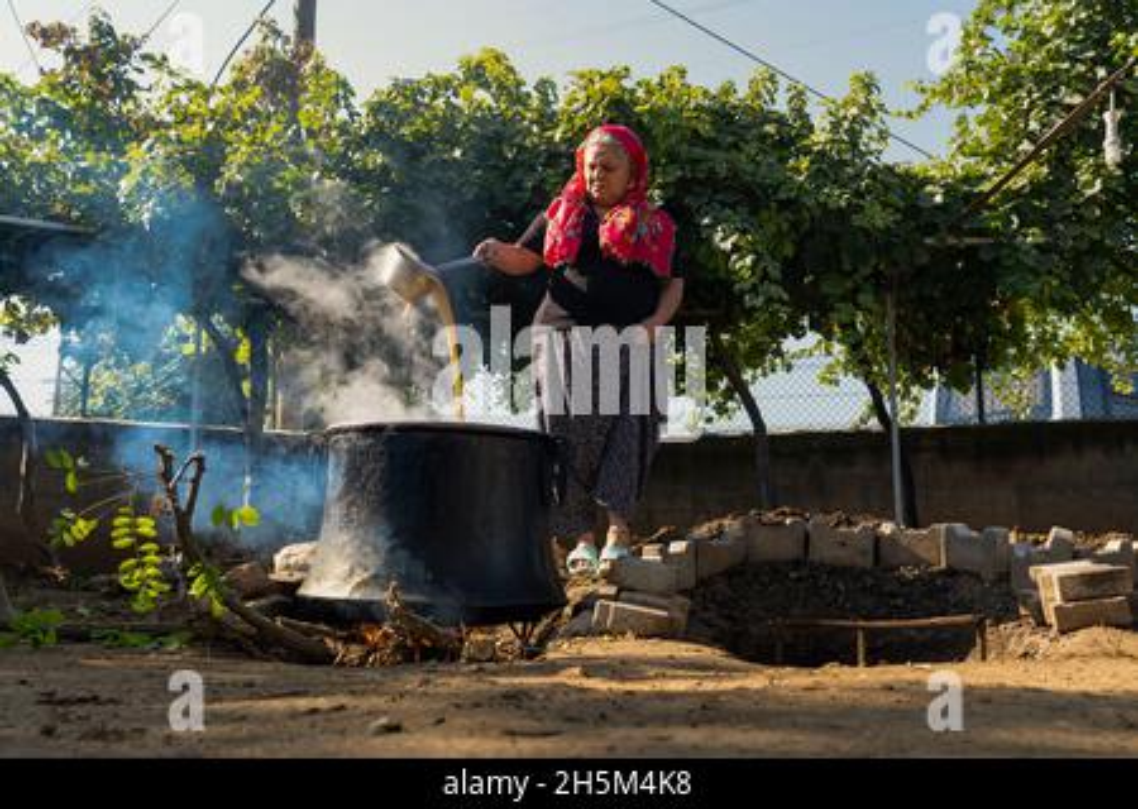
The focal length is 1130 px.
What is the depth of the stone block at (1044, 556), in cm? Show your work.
Edge pixels: (1011, 558), (1074, 558)
True size ≈ 28.1 cm
Size in pixels = 1074 − 1011 = 63 px
Distance from the camera = focal length × true size ÷ size in pixels = 1130 × 28.1 ÷ 63 = 504.0 cm
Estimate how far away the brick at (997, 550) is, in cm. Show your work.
Edge pixels: (995, 526), (1001, 575)
True size ≈ 22.6 cm
Size in pixels = √((1001 − 995)² + (575 − 526)²) = 49 px
Distance from the camera = focal length × true size ÷ size in pixels = 1130 × 22.6 ÷ 49 = 521.2 cm
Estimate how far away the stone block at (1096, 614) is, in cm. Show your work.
Edge pixels: (1049, 618), (1132, 611)
True size ≈ 32.3 cm
Size in pixels = √((1132 − 1049)² + (618 − 611)²) = 83 px
Distance from the camera = focal length × true size ÷ size in pixels = 1130 × 32.3 ÷ 83 = 439.7 cm
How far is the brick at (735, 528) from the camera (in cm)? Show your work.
Edge pixels: (722, 523), (752, 522)
True size ≈ 14.3 cm
Size in pixels = √((752 − 722)² + (523 − 522)²) = 30 px
Distance from the camera = focal length × true size ÷ size in pixels = 1130 × 14.3 ÷ 30 = 538.6 cm
